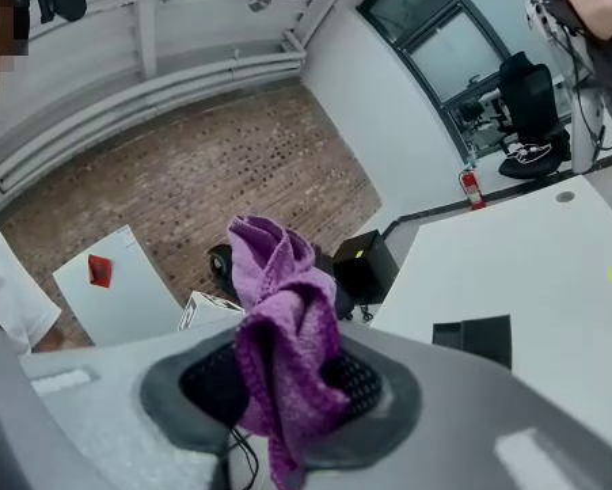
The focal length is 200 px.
The camera sees the surface at (x=371, y=225) at a depth of 2.5 m.
In camera coordinates, the surface at (x=444, y=333) has a depth of 0.3 m.
Between the surface at (x=143, y=209) and the surface at (x=462, y=325), the one that lies farther from the camera is the surface at (x=143, y=209).
The surface at (x=303, y=113) lies at roughly 2.2 m from the camera.
